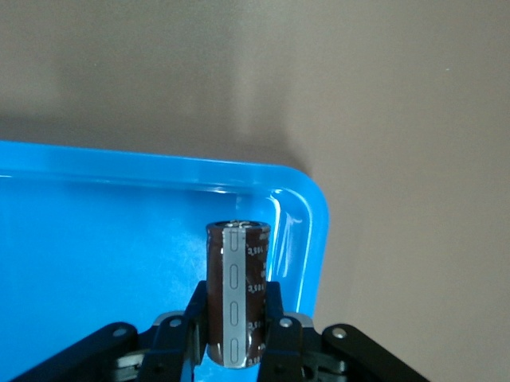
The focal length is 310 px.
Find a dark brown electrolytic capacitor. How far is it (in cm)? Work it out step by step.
Position in the image: (237, 244)
Endpoints: (207, 294), (264, 294)
Size in the image = 264 − 207 = 57 px
True size ≈ 2.6 cm
Distance from the camera = focal length × true size / size in the image = 310 × 2.6 / 57 = 14.1 cm
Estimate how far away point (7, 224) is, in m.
0.185
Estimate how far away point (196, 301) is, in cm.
14.0
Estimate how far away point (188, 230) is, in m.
0.206
